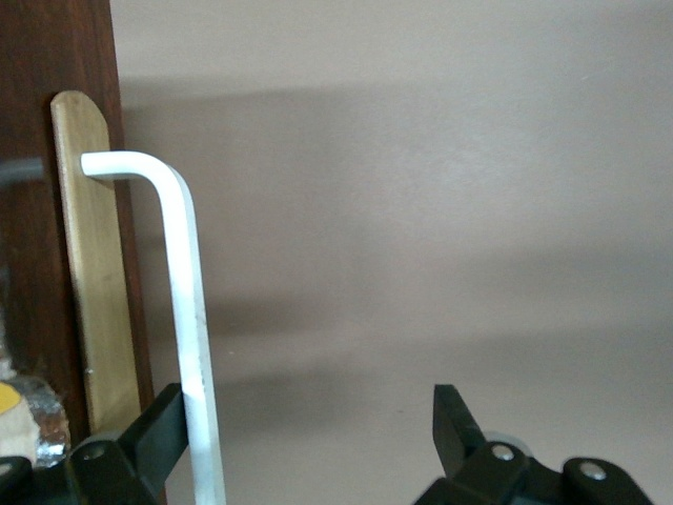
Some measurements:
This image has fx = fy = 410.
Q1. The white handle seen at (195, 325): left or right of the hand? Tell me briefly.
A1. I'm going with left.

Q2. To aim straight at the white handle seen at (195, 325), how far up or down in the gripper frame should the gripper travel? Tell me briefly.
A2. Just 4.2 centimetres up.

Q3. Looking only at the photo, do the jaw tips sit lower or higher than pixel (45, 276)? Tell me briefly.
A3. The jaw tips are lower in the photo.

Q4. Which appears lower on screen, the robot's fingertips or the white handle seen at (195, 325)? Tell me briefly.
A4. The robot's fingertips are lower in the image.

